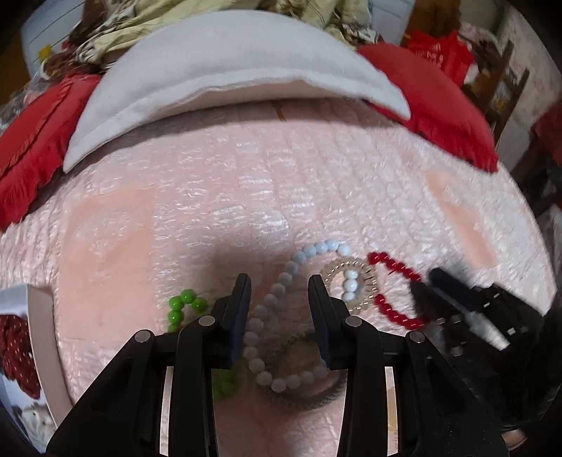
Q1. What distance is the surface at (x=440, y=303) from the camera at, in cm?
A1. 12 centimetres

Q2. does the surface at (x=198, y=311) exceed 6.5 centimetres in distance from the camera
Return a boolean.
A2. True

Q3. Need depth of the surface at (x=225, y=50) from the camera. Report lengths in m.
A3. 0.15 metres

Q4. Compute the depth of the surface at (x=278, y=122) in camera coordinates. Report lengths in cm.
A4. 23 centimetres

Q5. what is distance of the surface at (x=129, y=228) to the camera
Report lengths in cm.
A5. 15 centimetres

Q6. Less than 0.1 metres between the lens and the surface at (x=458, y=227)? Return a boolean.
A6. False

